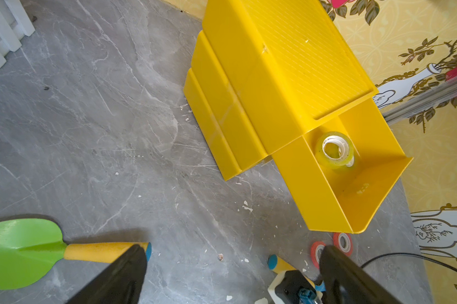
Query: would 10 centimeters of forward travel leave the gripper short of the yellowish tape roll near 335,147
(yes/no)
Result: Yes.
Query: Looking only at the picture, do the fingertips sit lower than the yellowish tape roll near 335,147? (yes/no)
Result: Yes.
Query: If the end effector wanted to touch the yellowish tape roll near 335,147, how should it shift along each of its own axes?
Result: 15.7 centimeters right, 3.3 centimeters down, 18.8 centimeters forward.
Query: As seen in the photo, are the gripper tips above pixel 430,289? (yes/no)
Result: Yes.
